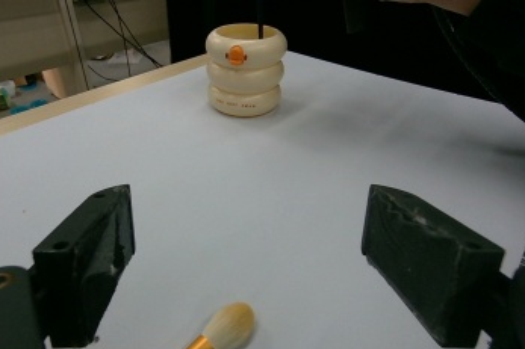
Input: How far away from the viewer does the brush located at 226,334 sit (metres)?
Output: 0.200 metres
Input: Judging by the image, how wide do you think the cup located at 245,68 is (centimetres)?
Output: 9.8 centimetres
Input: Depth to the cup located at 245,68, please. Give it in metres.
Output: 0.397 metres
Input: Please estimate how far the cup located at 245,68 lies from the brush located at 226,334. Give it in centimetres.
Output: 30.4 centimetres
